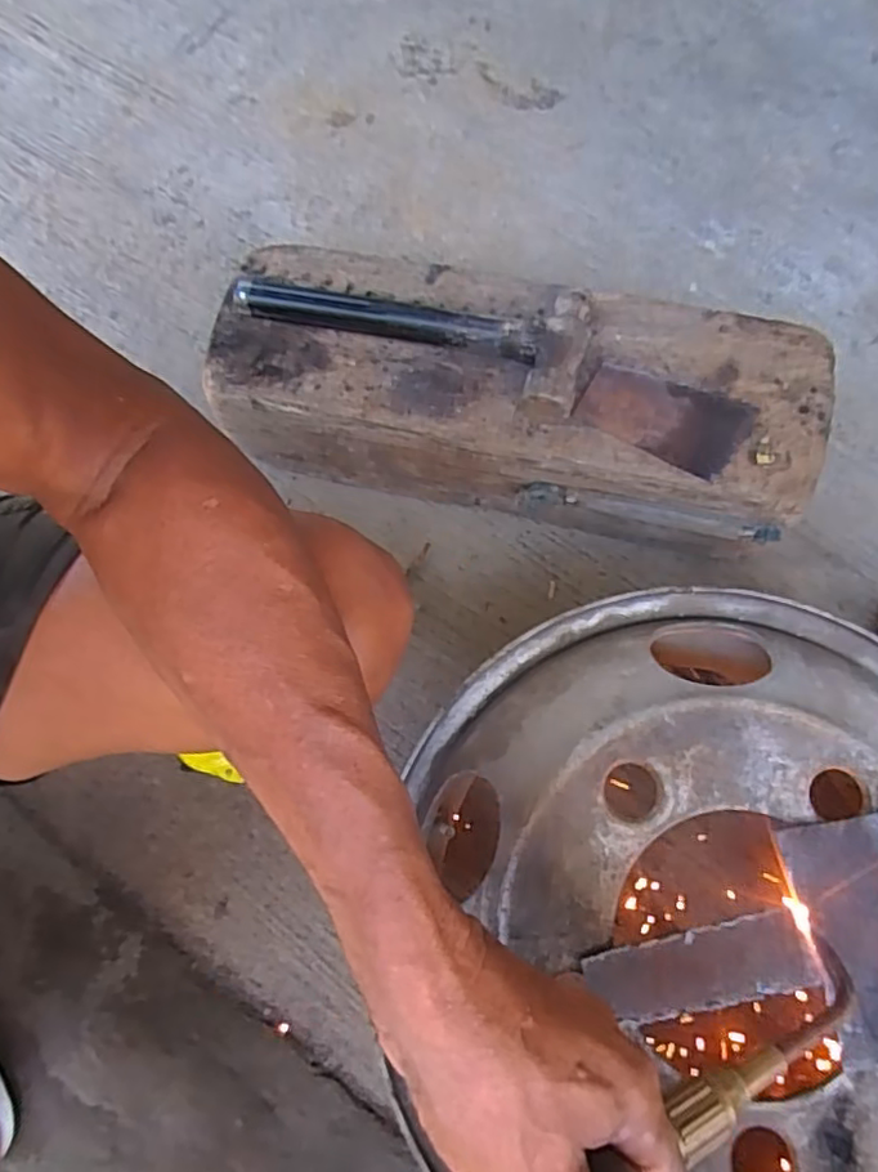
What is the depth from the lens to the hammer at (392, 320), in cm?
56.9
